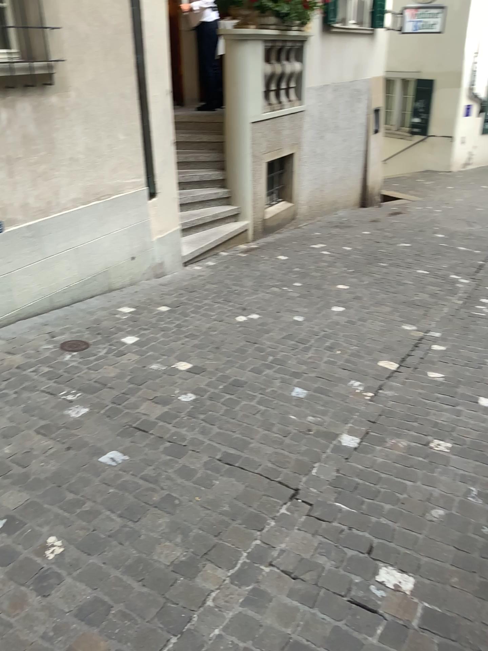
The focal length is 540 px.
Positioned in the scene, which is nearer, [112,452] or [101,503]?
[101,503]

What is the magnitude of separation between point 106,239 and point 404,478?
2.94 meters

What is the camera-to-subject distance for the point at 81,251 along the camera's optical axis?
13.4 ft

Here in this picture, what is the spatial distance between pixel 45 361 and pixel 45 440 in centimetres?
84

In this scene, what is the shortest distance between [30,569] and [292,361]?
2046 mm

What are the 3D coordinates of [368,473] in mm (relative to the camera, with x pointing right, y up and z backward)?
(566, -696, -2424)

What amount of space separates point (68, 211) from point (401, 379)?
2590 millimetres

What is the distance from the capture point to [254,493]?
2254 mm

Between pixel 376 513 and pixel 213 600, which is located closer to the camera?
pixel 213 600

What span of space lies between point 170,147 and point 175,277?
115cm

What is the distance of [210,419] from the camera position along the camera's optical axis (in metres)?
2.74

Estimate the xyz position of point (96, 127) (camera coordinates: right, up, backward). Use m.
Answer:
(-1.07, 1.40, -3.95)

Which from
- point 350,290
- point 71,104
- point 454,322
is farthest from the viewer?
point 350,290

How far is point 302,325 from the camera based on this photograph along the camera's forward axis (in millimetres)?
4059

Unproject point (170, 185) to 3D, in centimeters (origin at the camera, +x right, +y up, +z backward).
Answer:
(-65, 119, -483)

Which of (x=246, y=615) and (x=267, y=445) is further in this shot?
(x=267, y=445)

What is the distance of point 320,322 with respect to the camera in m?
4.14

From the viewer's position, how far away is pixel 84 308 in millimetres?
4035

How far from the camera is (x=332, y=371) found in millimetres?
3393

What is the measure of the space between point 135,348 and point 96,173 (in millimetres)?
1467

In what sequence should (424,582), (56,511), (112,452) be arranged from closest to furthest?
1. (424,582)
2. (56,511)
3. (112,452)

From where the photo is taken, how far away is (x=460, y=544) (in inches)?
79.1

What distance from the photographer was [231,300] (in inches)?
175
